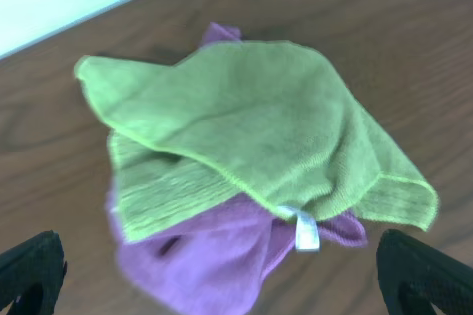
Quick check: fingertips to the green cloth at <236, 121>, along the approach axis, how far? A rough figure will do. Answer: 16 cm
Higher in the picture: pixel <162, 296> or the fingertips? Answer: the fingertips
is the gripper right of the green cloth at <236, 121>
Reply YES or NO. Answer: NO
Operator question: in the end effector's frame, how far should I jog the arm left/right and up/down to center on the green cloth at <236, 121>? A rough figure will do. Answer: right: 2 cm, down: 2 cm
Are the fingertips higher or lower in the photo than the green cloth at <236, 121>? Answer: lower
